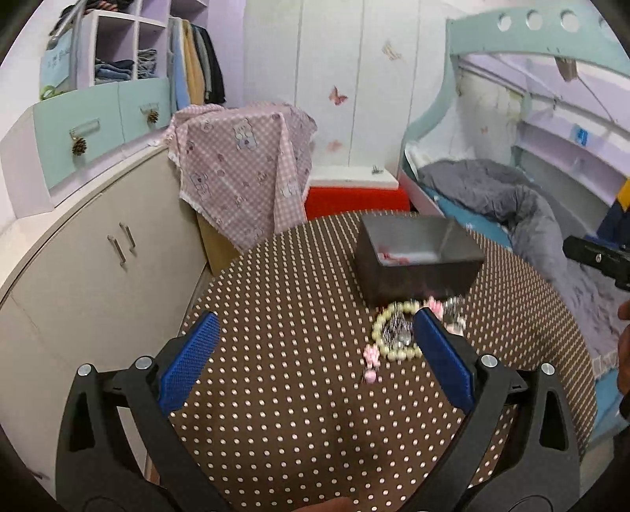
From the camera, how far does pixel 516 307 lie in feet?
0.814

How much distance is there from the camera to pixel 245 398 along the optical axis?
0.555ft

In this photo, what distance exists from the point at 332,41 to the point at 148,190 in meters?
1.370

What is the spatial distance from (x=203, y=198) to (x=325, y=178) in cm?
74.2

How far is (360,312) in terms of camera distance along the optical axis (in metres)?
0.256

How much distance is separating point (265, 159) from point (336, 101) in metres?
0.858

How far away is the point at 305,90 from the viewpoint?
134.4 cm

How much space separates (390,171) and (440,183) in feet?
1.685

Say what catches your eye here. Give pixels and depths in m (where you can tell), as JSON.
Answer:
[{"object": "round table", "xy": [284, 299], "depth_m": 0.266}, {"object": "grey metal box", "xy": [417, 260]}]

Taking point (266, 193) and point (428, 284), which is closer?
point (428, 284)

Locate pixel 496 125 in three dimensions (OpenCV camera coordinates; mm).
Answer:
(1476, -970, 1405)

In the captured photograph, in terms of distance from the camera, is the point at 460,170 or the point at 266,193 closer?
the point at 266,193

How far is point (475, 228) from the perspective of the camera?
96.1 centimetres

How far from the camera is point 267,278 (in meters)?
0.293

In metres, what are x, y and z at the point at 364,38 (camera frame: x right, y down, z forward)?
(0.308, -1.313, 1.125)

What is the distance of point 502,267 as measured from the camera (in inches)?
12.49

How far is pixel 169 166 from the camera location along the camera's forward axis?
792mm

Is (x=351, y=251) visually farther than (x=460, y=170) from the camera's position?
No
